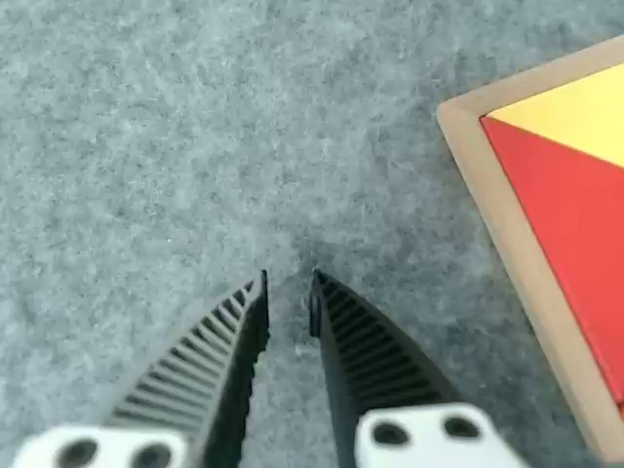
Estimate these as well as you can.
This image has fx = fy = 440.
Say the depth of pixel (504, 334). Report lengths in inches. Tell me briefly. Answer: Looking through the camera, pixel (504, 334) is about 5.9 inches away.
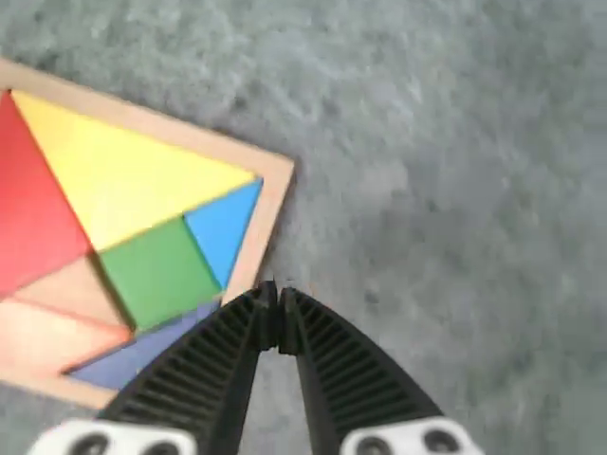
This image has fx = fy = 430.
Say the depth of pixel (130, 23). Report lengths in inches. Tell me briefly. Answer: Looking through the camera, pixel (130, 23) is about 6.8 inches away.
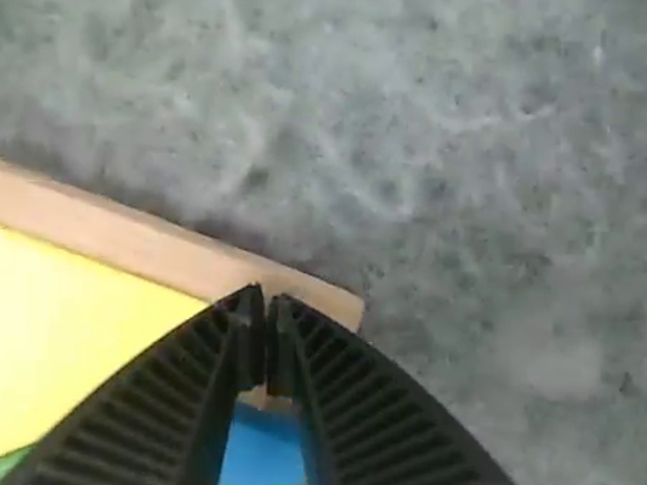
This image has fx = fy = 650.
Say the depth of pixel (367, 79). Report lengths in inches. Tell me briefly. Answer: Looking through the camera, pixel (367, 79) is about 5.1 inches away.
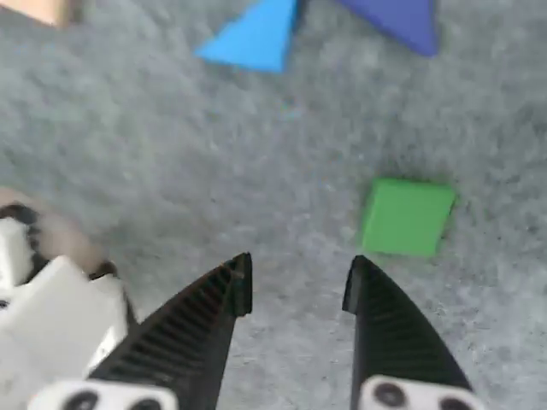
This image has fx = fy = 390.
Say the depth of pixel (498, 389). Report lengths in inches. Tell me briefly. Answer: Looking through the camera, pixel (498, 389) is about 9.4 inches away.
